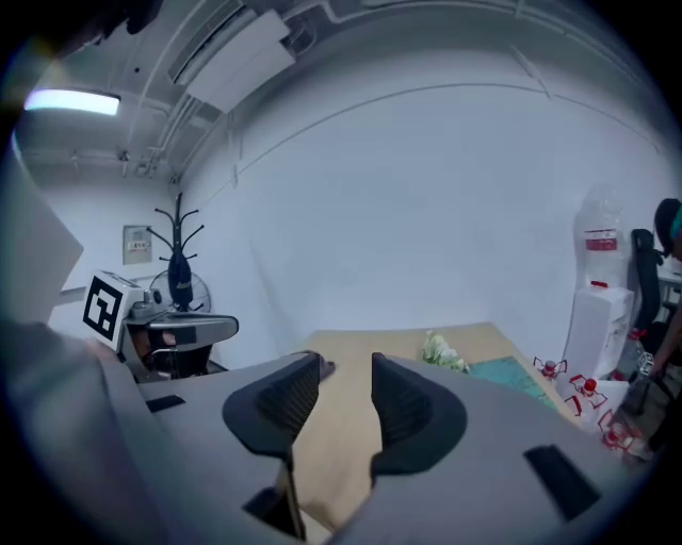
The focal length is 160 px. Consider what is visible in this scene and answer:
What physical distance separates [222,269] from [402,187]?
1925 mm

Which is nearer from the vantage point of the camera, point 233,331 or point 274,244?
point 233,331

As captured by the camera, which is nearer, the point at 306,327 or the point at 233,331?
the point at 233,331

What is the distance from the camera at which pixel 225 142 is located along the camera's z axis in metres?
1.469

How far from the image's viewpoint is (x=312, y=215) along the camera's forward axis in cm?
106.6

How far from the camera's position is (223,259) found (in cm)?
156.5

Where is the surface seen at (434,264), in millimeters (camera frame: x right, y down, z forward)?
(497, -52, 807)

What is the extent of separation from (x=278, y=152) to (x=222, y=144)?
4.297 feet

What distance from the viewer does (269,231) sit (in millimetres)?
1239

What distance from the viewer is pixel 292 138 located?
1.079 metres

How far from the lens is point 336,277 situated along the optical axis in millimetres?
1039

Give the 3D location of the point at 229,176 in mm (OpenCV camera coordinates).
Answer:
(-1266, -1099, 1430)

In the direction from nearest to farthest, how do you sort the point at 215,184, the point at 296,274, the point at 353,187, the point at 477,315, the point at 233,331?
the point at 233,331
the point at 477,315
the point at 353,187
the point at 296,274
the point at 215,184

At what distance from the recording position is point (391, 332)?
88.0cm

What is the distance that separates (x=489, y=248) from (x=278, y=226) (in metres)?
1.403

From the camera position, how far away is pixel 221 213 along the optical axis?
1.538 metres

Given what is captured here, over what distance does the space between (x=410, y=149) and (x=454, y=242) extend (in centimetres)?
60.2

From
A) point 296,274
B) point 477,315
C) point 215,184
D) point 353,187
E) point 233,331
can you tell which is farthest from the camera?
point 215,184

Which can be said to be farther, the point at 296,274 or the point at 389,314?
the point at 296,274

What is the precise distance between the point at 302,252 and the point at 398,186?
75.9cm

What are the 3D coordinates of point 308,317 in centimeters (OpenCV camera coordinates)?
(-25.2, 32.5, 115.9)

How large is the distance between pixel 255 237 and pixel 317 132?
100.9 centimetres

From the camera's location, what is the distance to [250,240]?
134.1 cm
